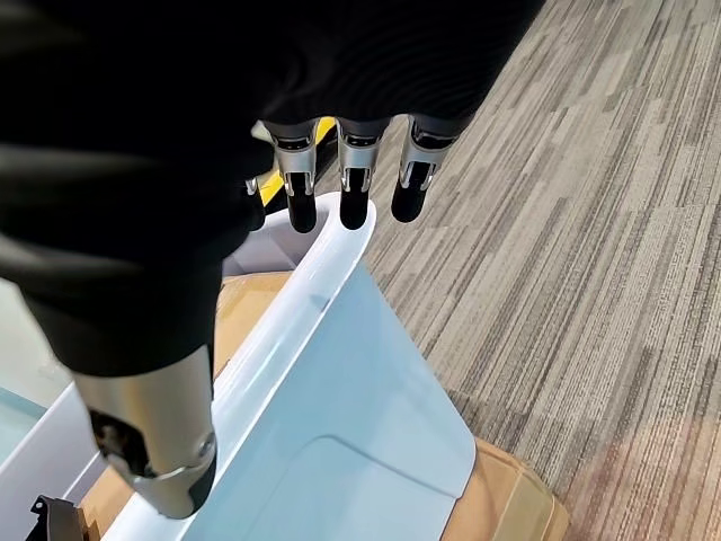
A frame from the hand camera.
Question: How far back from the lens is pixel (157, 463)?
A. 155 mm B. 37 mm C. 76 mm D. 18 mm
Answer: C.

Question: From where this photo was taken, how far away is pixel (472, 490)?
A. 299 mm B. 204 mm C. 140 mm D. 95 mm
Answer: A.

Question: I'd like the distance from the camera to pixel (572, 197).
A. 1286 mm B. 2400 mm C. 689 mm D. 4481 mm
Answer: C.

